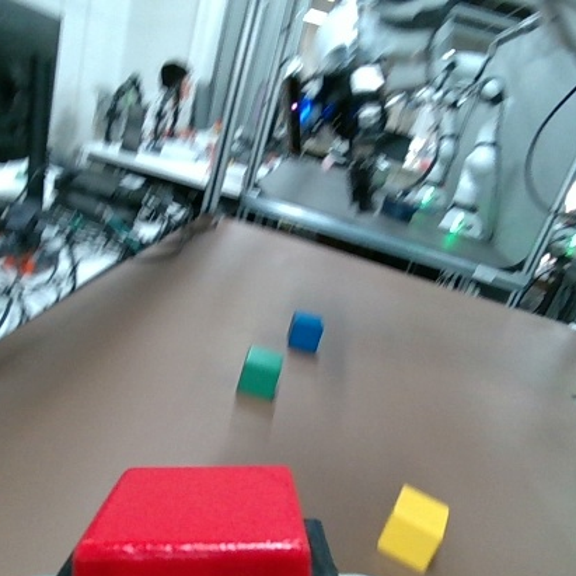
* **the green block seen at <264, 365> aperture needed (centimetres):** 5
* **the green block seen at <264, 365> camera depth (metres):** 0.73
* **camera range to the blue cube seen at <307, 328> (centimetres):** 90
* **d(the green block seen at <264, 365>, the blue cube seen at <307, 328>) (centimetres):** 20
